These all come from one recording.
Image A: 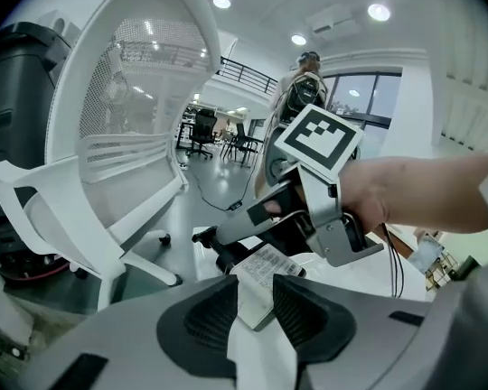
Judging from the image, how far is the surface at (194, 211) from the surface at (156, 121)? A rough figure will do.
93 cm

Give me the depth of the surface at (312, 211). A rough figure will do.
10 cm

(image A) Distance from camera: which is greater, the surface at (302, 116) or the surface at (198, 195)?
the surface at (198, 195)

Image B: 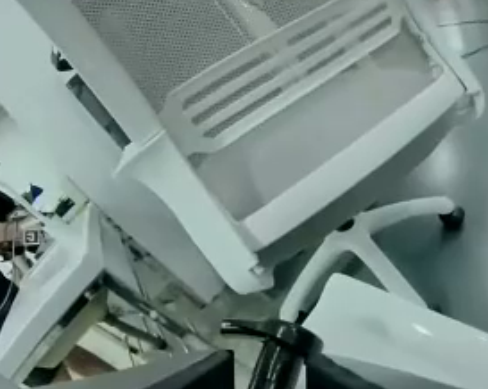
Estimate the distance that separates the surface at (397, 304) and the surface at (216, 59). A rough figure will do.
29 cm

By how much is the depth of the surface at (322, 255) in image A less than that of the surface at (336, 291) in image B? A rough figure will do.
3 cm

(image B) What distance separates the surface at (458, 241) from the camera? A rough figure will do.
56 cm

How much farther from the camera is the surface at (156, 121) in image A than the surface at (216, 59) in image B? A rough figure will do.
5 cm

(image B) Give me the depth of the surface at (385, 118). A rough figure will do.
32 cm

